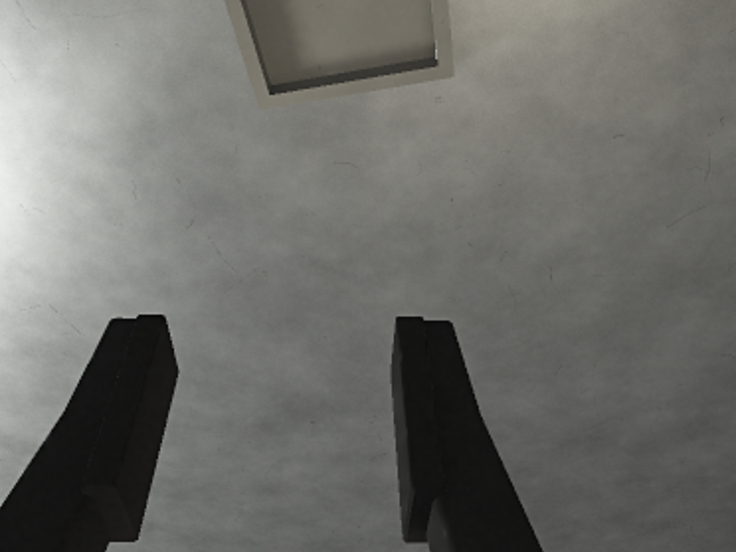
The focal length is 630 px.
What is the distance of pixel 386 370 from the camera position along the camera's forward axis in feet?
1.681

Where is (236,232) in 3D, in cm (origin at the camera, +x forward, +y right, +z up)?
(40.2, -8.5, 2.8)

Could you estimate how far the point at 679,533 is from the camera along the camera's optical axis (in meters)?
0.745

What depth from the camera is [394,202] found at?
388mm

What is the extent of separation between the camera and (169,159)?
360 millimetres

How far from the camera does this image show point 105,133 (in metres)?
0.346

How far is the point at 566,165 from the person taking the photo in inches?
14.60

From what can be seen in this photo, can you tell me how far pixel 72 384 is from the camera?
0.517 meters

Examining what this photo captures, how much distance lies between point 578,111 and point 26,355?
17.16 inches

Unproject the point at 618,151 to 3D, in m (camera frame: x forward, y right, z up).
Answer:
(0.365, 0.144, 0.072)

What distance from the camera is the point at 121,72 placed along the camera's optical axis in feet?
1.048

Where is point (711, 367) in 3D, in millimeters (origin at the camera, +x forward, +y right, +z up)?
(518, 274, -72)

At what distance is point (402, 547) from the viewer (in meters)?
0.761
